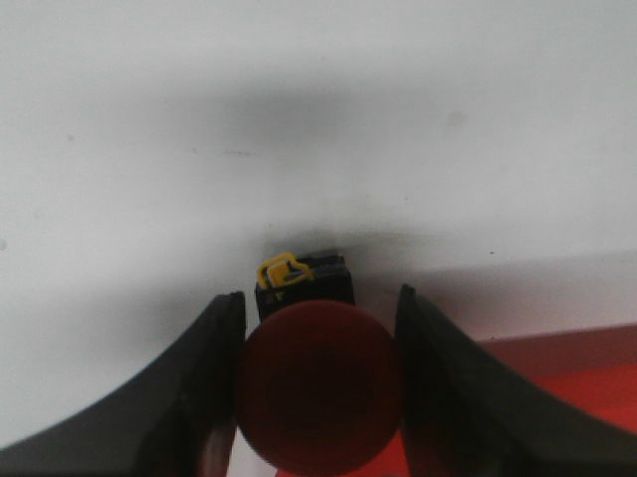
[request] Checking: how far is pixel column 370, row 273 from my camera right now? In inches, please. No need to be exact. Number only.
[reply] 7
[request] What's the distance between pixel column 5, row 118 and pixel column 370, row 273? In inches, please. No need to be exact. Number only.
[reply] 5
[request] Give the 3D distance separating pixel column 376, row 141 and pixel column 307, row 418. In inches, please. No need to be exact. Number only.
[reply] 4
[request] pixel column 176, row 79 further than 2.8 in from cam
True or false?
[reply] true
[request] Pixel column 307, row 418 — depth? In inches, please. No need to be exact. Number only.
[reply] 4
